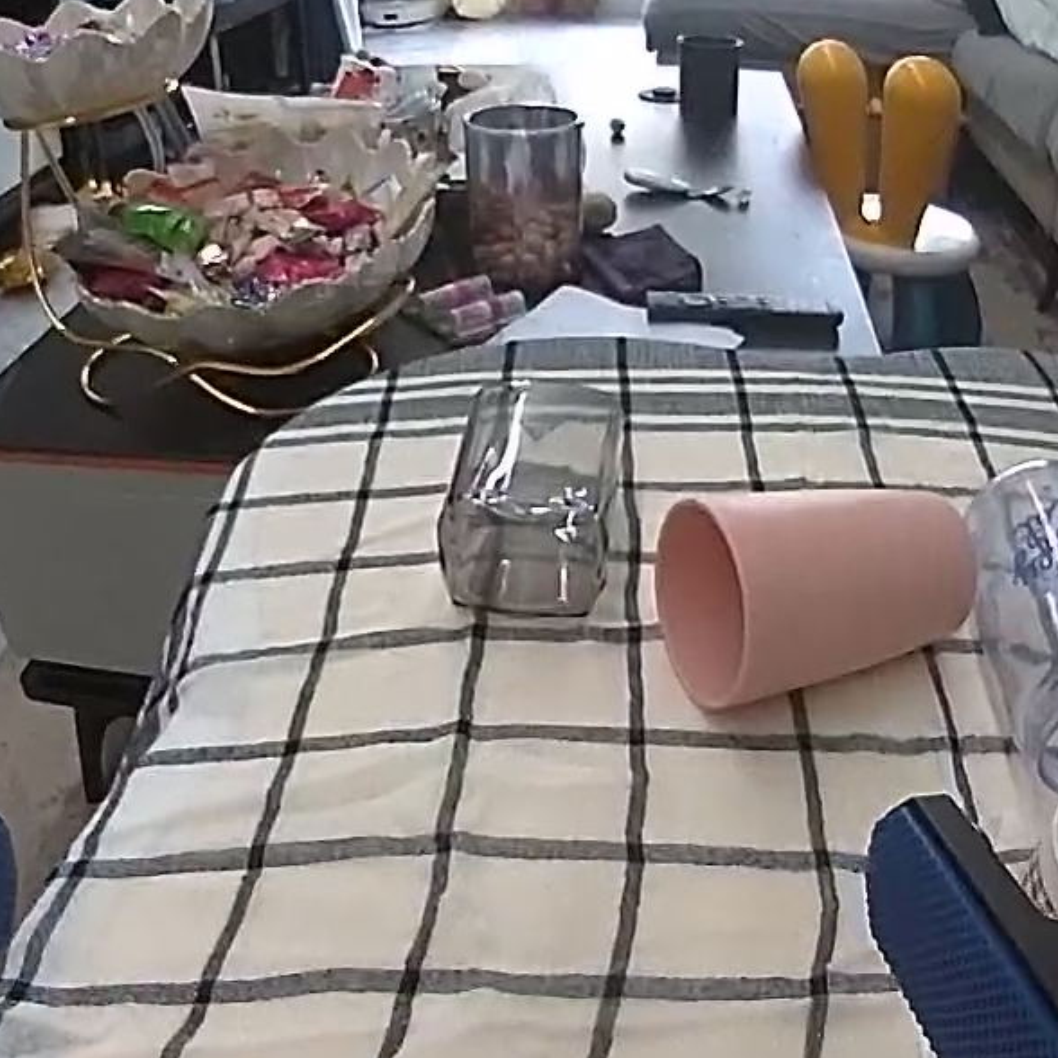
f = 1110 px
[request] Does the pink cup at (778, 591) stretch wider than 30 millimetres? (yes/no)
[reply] Yes
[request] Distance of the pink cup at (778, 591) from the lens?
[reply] 348 millimetres
